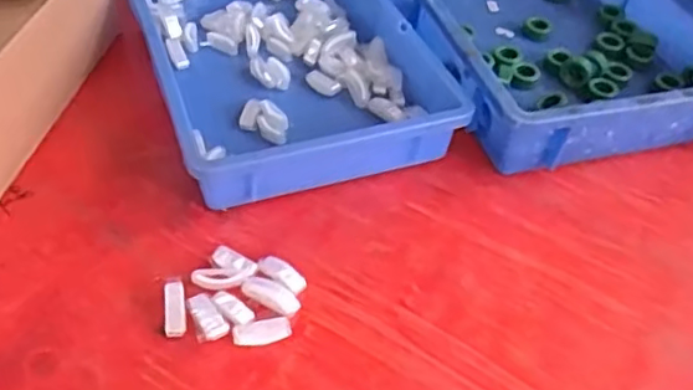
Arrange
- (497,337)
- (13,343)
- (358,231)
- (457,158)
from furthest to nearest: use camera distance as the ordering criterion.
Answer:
1. (457,158)
2. (358,231)
3. (497,337)
4. (13,343)

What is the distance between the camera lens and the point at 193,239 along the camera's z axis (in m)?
0.546

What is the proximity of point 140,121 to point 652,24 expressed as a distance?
0.554 metres

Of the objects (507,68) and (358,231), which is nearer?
(358,231)

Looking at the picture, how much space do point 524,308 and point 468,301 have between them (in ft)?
0.140

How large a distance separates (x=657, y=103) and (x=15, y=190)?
53.4 centimetres

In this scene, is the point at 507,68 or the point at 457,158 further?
the point at 507,68

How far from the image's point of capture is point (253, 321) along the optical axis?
1.619 feet

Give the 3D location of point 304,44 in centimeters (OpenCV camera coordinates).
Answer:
(-4.4, -15.5, 72.2)

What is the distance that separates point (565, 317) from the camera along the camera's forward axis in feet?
1.760

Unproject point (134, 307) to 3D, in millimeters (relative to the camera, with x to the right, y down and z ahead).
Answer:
(-151, 80, 496)

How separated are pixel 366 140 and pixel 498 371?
0.201 meters

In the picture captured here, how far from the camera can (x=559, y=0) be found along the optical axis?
2.824 feet

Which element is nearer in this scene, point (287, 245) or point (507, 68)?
point (287, 245)

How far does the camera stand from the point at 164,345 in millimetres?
481

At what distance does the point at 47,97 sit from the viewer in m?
0.611

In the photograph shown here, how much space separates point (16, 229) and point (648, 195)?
1.752 ft

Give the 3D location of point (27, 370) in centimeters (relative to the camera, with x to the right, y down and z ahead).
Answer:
(-21.1, 11.6, 45.9)

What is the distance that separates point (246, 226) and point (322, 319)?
10.4 centimetres

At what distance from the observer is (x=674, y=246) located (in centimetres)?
59.8

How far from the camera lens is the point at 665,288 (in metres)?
0.565

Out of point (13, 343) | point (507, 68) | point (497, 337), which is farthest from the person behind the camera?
point (507, 68)

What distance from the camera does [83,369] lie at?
46.5cm
